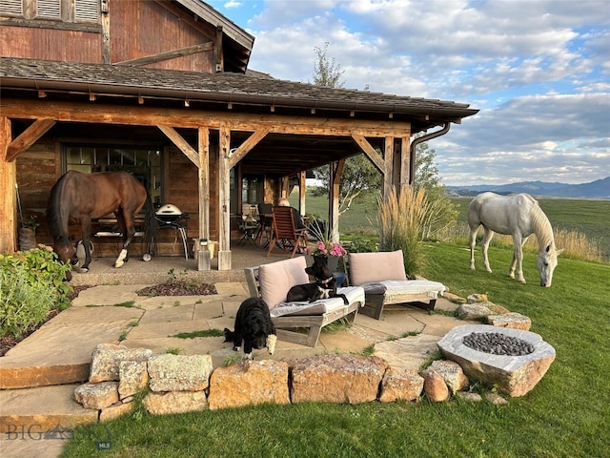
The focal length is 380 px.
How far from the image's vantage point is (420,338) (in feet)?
12.1

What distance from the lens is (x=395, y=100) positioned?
20.5ft

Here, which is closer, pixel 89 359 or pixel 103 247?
pixel 89 359

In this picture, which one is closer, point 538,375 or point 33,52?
point 538,375

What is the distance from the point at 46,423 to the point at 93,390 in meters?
0.30

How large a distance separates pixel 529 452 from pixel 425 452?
2.04 feet

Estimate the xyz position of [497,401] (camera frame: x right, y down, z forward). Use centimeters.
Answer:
(136, 122, 267)

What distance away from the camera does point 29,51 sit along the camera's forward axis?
6930 millimetres

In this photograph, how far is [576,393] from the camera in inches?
113

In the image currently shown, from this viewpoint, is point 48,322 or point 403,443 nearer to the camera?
point 403,443

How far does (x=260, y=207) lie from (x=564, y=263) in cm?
809

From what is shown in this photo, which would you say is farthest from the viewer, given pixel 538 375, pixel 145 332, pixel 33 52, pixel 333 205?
pixel 333 205

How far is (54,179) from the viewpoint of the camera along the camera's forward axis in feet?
23.0

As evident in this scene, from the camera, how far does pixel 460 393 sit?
2758 millimetres

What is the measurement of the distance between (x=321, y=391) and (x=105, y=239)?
615 centimetres

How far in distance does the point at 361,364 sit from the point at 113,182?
17.4 ft

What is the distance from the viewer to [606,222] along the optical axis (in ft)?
94.9

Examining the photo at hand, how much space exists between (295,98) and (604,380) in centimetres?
476

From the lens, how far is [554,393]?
2834 mm

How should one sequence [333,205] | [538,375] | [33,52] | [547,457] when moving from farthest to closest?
[333,205], [33,52], [538,375], [547,457]

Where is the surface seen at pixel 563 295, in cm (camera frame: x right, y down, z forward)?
(406, 104, 592)

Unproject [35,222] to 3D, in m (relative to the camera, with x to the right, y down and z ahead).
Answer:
(-4.81, -0.11, 6.73)

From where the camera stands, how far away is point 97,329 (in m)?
3.60
